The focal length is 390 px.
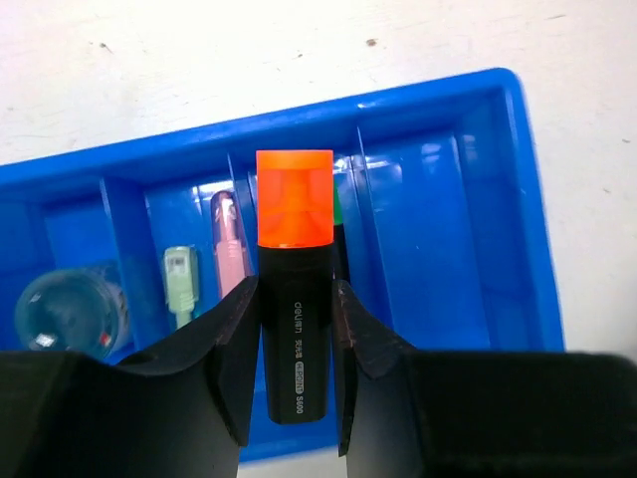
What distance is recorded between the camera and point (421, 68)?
29.6 cm

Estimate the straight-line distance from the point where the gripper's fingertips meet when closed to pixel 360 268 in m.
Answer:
0.16

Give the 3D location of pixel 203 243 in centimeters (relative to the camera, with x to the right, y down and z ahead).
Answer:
(-8.3, 0.0, 30.2)

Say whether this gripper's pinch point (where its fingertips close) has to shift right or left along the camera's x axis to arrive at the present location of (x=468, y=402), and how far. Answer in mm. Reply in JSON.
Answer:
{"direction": "right", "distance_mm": 18}

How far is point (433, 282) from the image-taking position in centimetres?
30.3

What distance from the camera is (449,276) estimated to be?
30.3cm

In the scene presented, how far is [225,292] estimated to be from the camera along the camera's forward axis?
0.953 feet

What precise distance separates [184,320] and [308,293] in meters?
0.19

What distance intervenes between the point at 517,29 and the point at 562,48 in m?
0.04

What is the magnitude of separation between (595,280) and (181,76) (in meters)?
0.36

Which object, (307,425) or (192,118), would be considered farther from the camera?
(192,118)

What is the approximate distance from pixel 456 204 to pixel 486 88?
102 millimetres

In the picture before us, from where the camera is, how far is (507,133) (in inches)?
8.73

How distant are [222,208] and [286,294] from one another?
0.17 metres

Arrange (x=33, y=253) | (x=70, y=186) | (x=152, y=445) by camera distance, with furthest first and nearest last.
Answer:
1. (x=33, y=253)
2. (x=70, y=186)
3. (x=152, y=445)

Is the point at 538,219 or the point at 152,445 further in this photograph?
the point at 538,219

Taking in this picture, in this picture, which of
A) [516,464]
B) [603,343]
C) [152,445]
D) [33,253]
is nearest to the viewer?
[516,464]

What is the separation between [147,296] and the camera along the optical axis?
0.27 metres

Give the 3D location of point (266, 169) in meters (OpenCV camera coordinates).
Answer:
(-0.015, -0.024, 0.129)

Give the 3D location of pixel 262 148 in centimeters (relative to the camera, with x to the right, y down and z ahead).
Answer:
(-3.1, -6.1, 25.2)

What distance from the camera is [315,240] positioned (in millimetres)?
133

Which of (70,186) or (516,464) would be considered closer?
(516,464)

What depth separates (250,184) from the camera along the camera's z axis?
0.978 feet

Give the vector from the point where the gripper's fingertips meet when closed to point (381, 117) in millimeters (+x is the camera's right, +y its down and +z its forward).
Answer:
(48, -92, 83)

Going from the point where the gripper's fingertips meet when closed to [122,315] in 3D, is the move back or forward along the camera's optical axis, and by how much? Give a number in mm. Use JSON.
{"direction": "forward", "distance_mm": 96}

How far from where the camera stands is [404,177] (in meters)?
0.30
